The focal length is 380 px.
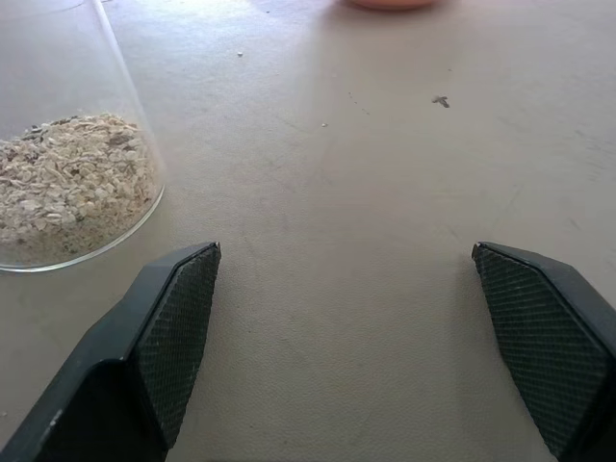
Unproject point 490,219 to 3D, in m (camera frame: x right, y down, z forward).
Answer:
(0.056, -0.004, 0.119)

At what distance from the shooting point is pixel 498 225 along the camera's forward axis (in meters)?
0.118

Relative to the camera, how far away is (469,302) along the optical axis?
0.333 ft

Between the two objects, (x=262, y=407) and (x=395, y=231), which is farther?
(x=395, y=231)

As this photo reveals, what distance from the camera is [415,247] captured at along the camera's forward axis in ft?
0.370

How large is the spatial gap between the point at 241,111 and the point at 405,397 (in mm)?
127

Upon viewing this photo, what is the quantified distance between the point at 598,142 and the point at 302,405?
14.3cm

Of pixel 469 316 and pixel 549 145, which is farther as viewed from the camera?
pixel 549 145

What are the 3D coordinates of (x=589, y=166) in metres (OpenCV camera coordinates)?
(0.099, -0.023, 0.135)

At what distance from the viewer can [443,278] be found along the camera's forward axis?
0.106 meters

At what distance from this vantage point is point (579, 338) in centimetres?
6.2

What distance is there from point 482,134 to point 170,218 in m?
0.119

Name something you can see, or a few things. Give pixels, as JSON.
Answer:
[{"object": "glass", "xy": [67, 187]}]

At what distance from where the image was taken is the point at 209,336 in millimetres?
97

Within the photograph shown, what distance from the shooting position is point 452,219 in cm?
12.0

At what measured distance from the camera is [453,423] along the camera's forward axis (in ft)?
0.274

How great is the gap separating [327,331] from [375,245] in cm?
3.1

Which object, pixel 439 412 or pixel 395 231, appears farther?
pixel 395 231
